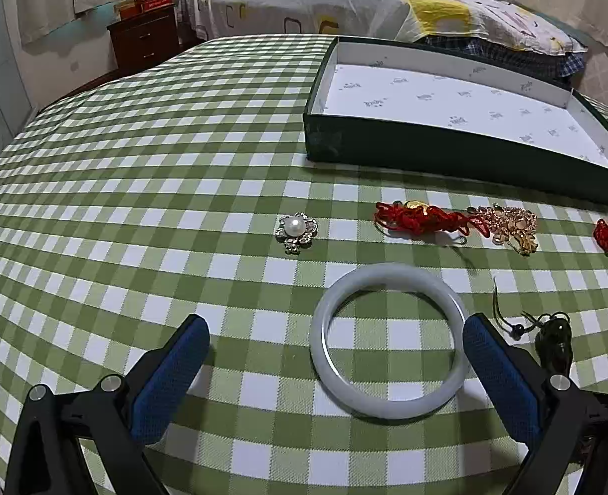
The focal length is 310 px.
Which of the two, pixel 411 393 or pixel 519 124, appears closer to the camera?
pixel 411 393

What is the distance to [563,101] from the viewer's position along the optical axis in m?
0.265

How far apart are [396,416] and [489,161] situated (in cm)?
16.1

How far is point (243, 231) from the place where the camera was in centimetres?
16.3

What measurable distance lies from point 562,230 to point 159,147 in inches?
12.05

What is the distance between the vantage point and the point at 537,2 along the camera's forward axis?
0.870m

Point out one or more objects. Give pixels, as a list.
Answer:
- bangle (388,341)

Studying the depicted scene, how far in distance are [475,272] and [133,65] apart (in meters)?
2.218

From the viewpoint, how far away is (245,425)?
0.338 ft

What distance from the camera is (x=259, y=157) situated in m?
0.202

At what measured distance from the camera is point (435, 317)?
4.99 inches

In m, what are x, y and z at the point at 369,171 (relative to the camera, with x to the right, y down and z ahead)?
(0.041, -0.049, 0.189)

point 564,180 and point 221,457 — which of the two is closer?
point 221,457

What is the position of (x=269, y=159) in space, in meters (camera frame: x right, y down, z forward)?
(-0.024, -0.059, 0.201)

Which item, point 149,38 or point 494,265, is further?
point 149,38

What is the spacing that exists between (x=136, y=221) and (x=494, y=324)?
0.206m

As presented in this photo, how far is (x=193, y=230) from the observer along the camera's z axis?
164mm

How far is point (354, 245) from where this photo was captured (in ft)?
0.505
